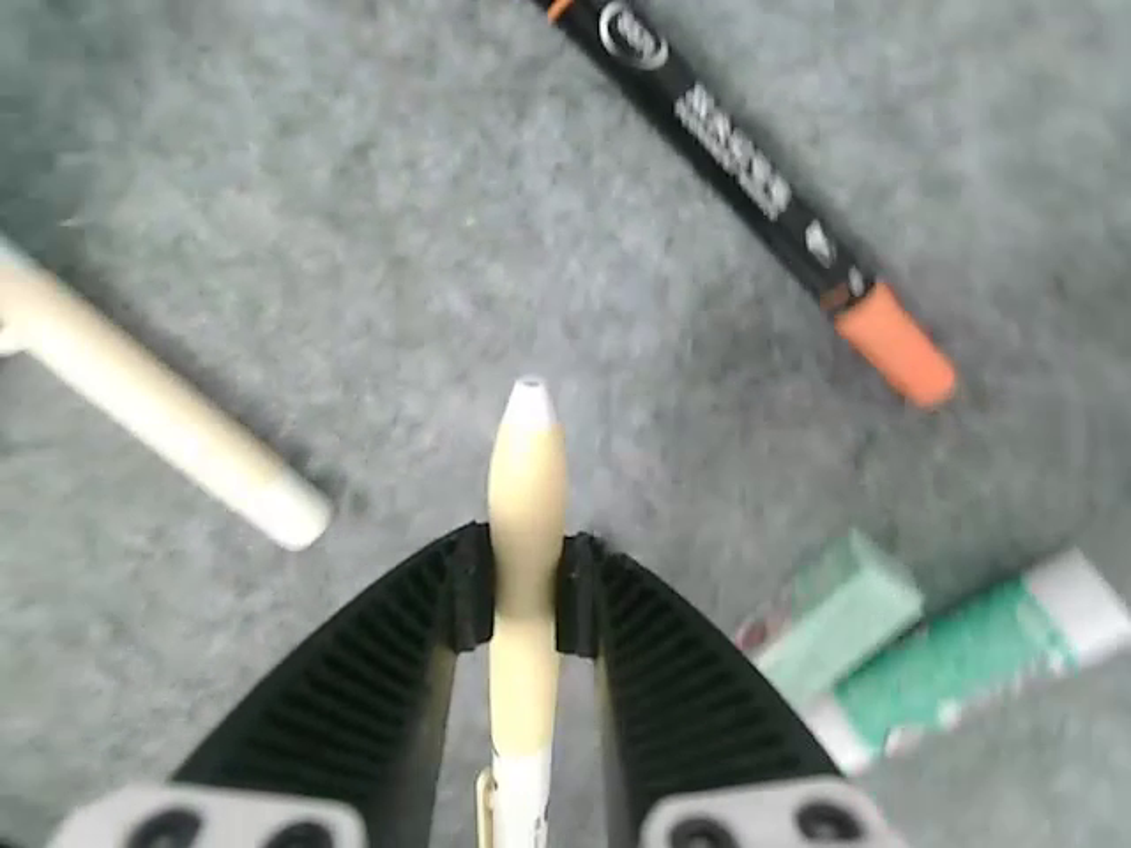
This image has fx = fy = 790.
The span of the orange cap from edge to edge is 1.0 cm.
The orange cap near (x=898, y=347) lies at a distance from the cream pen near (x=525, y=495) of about 7.6 cm.
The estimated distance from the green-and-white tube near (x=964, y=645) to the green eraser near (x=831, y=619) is 3.0 cm.
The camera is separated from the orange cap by 14.6 cm.
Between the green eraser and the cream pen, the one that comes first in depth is the cream pen.
